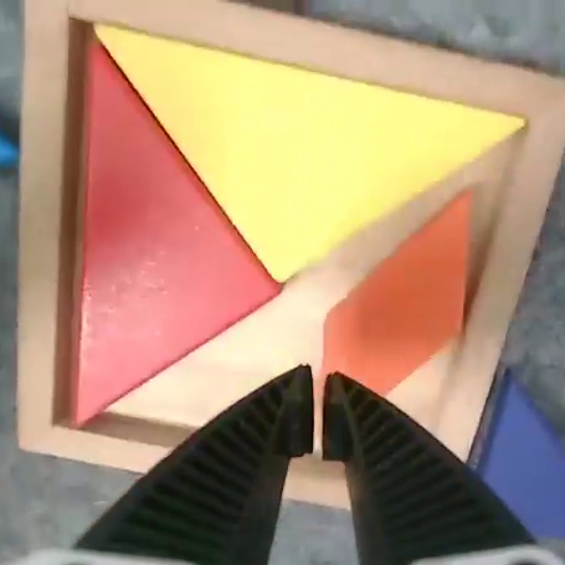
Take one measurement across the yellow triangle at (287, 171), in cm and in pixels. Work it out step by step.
Actual size ≈ 4.7 cm
Edges: (266, 267), (310, 71)
Size in pixels = √((310 - 266)² + (267 - 71)²) = 201 px
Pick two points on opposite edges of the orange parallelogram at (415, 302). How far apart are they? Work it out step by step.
Actual size ≈ 2.7 cm
Edges: (380, 264), (451, 341)
Size in pixels = √((451 - 380)² + (341 - 264)²) = 105 px
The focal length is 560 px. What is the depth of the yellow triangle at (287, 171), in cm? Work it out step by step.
Distance = focal length · actual size / size in pixels = 560 · 4.7 / 201 = 13.1 cm
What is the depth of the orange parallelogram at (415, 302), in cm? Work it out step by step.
Distance = focal length · actual size / size in pixels = 560 · 2.7 / 105 = 14.4 cm
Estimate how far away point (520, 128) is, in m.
0.130
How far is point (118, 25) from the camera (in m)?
0.126
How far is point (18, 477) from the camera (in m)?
0.174
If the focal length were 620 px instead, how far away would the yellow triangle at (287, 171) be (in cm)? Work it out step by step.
Distance = focal length · actual size / size in pixels = 620 · 4.7 / 201 = 14.5 cm
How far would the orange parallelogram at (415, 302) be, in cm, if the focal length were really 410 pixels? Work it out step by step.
Distance = focal length · actual size / size in pixels = 410 · 2.7 / 105 = 10.5 cm
